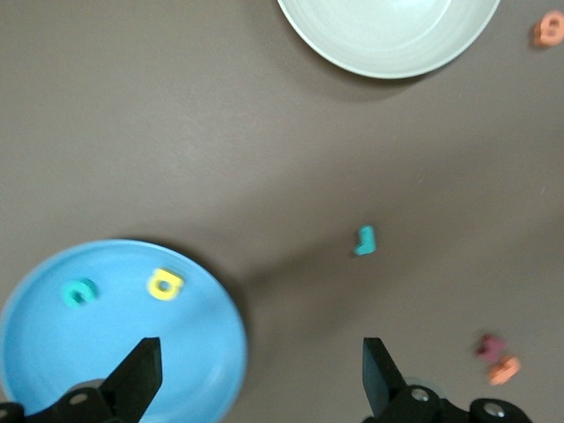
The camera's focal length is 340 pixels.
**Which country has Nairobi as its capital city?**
Nairobi is the capital city of Kenya.

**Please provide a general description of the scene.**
The photo shows a plain greyish-brown surface with two round dishes, one blue and one pale, each partly cut off by the frame or a gripper. Several small, colourful pieces, some shaped like letters, lie on the blue dish and on the surface. Black gripper parts are visible along the bottom edge.

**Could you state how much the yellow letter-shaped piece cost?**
The price of the yellow piece cannot be determined from the photo.

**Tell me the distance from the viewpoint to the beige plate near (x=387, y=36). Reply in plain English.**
In camera coordinates, the beige plate near (x=387, y=36) has a depth of 28.9 cm.

